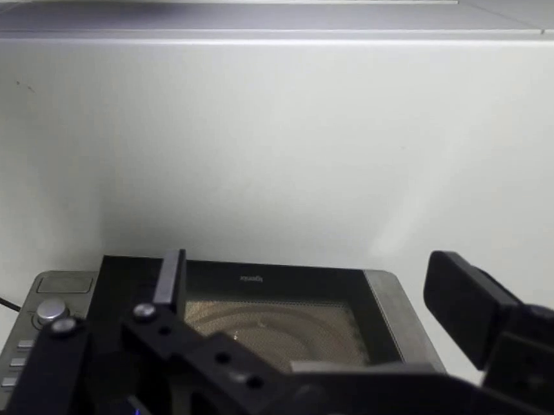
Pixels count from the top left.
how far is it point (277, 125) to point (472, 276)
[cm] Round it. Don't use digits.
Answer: thirty-four centimetres
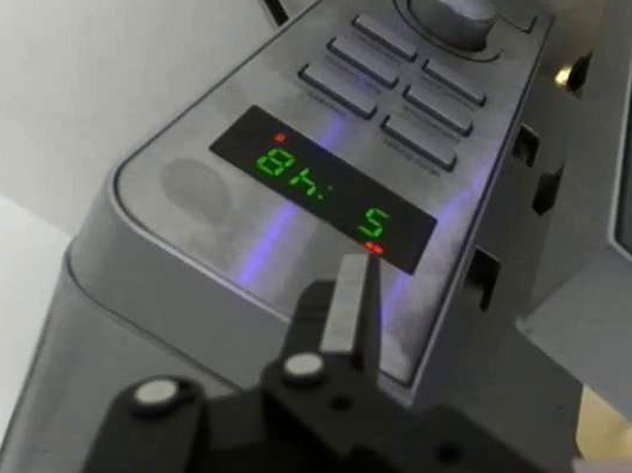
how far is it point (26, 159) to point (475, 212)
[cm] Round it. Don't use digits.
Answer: thirty-nine centimetres
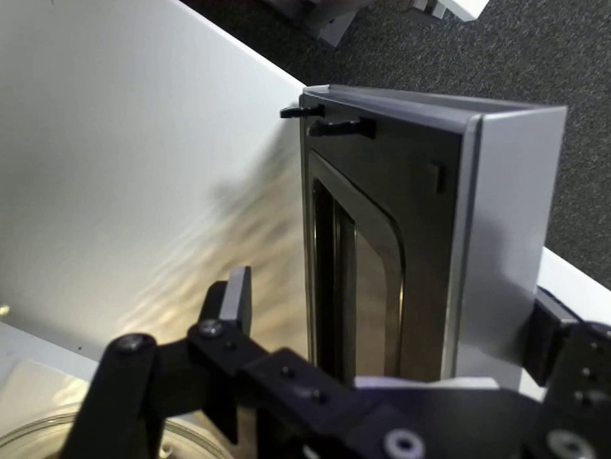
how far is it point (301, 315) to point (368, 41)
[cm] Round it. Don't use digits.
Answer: one hundred five centimetres
